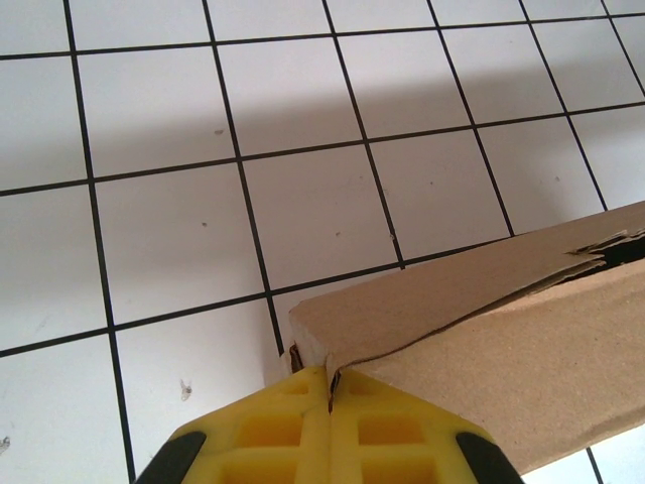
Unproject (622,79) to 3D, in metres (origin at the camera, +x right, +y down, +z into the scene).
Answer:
(0.295, -0.161, 0.386)

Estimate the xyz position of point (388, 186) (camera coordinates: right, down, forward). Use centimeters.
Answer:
(5.2, -4.5, 30.7)

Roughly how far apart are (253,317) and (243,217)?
6.9cm

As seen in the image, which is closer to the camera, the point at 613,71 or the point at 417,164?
the point at 417,164

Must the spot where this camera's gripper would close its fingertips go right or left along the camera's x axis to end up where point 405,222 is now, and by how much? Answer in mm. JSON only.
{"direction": "right", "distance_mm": 63}

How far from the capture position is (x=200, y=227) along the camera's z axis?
10.68 inches

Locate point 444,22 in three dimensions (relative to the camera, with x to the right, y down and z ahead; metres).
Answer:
(0.113, -0.201, 0.359)

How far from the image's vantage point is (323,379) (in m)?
0.084

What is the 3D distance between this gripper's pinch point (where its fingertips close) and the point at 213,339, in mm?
178

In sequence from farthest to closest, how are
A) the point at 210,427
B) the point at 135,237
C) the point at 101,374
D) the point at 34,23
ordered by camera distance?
the point at 34,23 > the point at 135,237 > the point at 101,374 > the point at 210,427

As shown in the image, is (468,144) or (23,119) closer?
(23,119)

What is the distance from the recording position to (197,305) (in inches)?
10.19

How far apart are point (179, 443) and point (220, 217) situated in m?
0.225

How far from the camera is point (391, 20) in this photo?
34.8cm

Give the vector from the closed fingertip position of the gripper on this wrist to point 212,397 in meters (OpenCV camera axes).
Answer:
(-0.069, 0.061, 0.153)

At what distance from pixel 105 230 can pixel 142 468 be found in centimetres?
14.7

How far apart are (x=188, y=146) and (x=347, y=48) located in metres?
0.156

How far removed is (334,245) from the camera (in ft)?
0.940

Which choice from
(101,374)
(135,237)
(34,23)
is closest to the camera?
(101,374)

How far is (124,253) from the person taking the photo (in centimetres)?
25.8

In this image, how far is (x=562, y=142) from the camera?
1.154 feet

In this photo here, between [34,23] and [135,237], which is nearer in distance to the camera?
[135,237]

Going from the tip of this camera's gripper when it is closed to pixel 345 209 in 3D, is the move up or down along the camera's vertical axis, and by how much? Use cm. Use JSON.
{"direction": "up", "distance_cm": 6.0}

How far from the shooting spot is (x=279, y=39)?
12.62 inches

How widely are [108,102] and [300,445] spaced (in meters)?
0.295

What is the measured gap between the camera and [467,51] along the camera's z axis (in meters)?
0.356

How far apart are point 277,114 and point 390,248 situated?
133 millimetres
